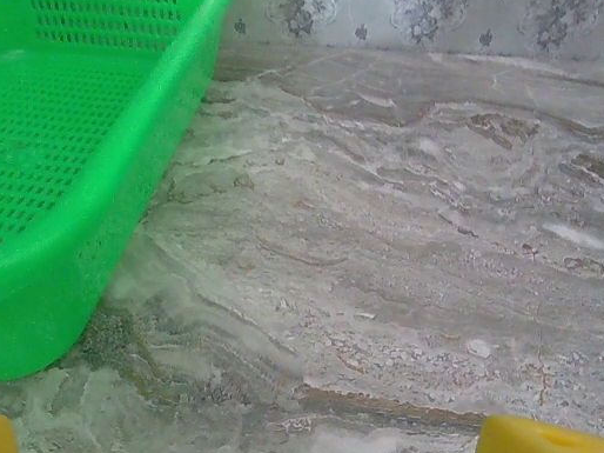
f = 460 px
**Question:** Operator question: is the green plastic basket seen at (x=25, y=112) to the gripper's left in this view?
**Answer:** Yes

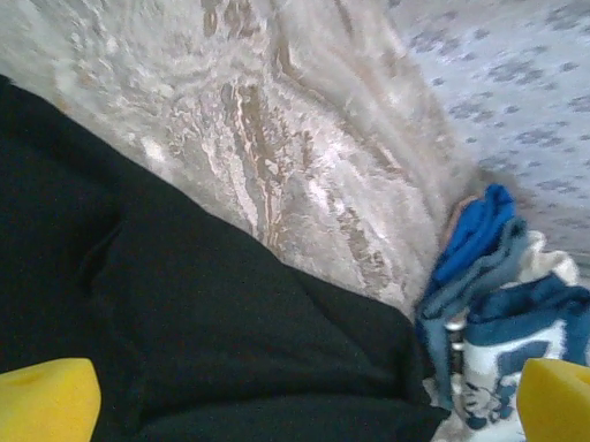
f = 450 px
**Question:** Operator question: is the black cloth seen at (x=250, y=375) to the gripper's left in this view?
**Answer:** Yes

